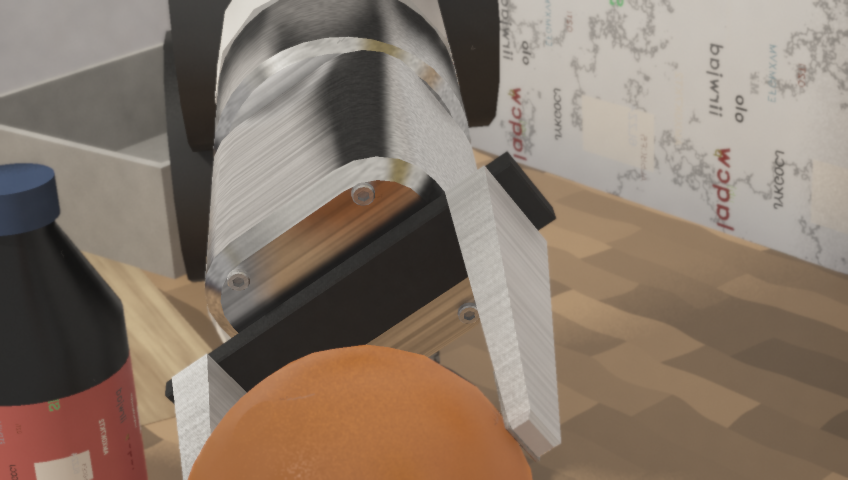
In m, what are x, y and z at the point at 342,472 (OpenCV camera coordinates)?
(-0.013, 0.036, 0.244)

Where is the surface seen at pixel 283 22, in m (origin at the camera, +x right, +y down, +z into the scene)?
(-0.036, -0.056, 0.398)

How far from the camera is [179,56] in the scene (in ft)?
1.473

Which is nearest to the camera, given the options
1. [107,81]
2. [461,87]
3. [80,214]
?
[461,87]

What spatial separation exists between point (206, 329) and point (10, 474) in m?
0.261

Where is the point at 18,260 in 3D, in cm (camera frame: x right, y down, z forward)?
(-12.4, 0.6, 47.6)

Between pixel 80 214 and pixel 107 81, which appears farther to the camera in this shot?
pixel 107 81

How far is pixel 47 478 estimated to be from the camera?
488 mm

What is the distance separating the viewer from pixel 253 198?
1.137ft

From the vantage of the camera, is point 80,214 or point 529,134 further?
point 529,134

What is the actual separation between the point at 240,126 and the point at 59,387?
0.452ft

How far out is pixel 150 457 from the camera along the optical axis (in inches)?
24.92

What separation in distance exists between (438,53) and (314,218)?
0.090 metres

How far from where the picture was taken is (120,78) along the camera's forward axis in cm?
98.8

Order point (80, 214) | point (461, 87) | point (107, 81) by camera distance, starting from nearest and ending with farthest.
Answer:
point (461, 87)
point (80, 214)
point (107, 81)

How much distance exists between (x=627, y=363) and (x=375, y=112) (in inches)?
14.29

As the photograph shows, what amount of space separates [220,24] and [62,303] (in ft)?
0.336

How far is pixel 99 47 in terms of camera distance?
3.030m

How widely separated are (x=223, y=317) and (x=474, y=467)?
10.8 centimetres

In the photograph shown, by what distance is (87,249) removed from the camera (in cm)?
84.4

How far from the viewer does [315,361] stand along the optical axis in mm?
266

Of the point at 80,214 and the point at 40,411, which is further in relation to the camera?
the point at 80,214

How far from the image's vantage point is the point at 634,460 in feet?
1.999
